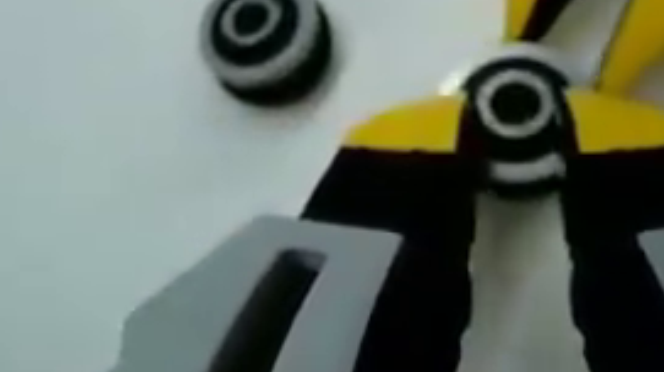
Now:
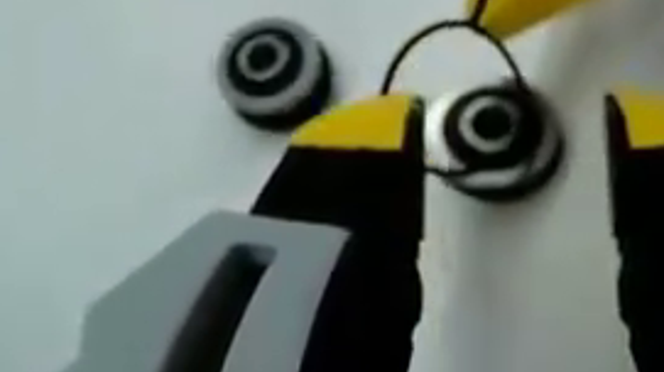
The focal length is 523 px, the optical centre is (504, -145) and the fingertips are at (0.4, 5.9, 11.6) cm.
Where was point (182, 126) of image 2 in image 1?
[164, 100]
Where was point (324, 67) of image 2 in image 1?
[323, 29]
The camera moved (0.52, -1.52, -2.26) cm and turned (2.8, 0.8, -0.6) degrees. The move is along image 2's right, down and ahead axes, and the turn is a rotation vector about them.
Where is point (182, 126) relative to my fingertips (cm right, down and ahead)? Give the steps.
Match in image 1: (164, 100)
Lens distortion: too large to triangulate
Depth by eye ≈ 15.4 cm
Right of the camera ≈ -12.5 cm
Down from the camera ≈ 10.5 cm
Offset = (right, down, depth) - fingertips = (-12.5, 10.5, 15.4) - (0.4, 5.9, 11.6) = (-12.9, 4.6, 3.8) cm
Between the fingers? no
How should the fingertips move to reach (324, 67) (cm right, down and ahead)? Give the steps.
Match in image 1: (323, 29)
Lens distortion: too large to triangulate
Depth by eye ≈ 17.1 cm
Right of the camera ≈ -6.6 cm
Down from the camera ≈ 7.7 cm
Offset = (right, down, depth) - fingertips = (-6.6, 7.7, 17.1) - (0.4, 5.9, 11.6) = (-7.0, 1.8, 5.5) cm
Between the fingers? no
